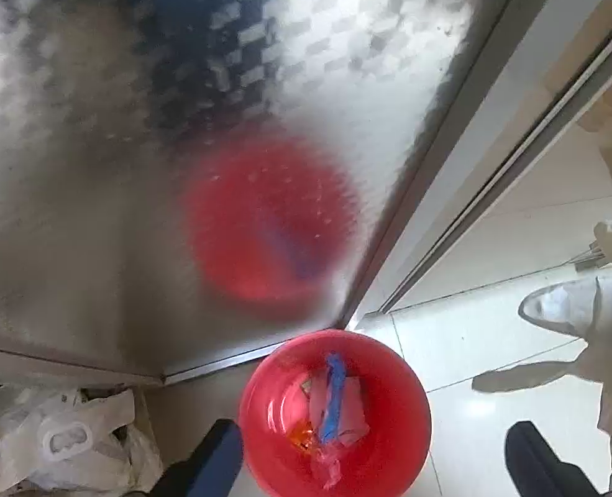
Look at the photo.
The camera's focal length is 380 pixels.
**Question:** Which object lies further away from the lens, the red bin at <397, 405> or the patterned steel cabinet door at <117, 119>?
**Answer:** The red bin

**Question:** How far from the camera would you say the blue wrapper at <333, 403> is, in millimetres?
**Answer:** 478 millimetres

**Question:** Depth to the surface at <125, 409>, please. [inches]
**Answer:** 17.7 inches

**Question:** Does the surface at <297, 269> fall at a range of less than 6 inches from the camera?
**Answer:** No

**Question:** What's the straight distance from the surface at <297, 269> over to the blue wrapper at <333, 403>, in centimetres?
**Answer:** 28.3 centimetres

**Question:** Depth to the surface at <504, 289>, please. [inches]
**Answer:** 25.6 inches

